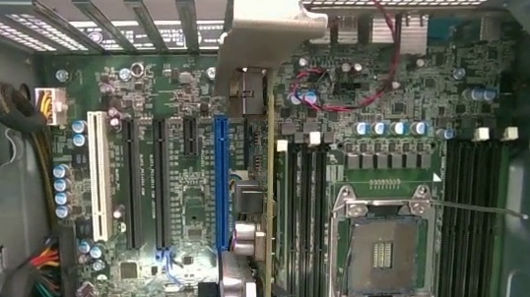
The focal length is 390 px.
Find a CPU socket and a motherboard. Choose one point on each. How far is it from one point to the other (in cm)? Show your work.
CPU socket: at (382, 237), depth ≈ 27.7 cm
Motherboard: at (161, 168), depth ≈ 26.6 cm
Difference in the image plane ≈ 16.4 cm
Depth difference = 27.7 - 26.6 = 1.1 cm
Distance = sqrt(difference in the image plane^2 + depth difference^2) = sqrt(16.4^2 + 1.1^2) = 16.4 cm
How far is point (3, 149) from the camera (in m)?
0.218
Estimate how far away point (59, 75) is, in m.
0.257
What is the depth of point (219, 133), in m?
0.257
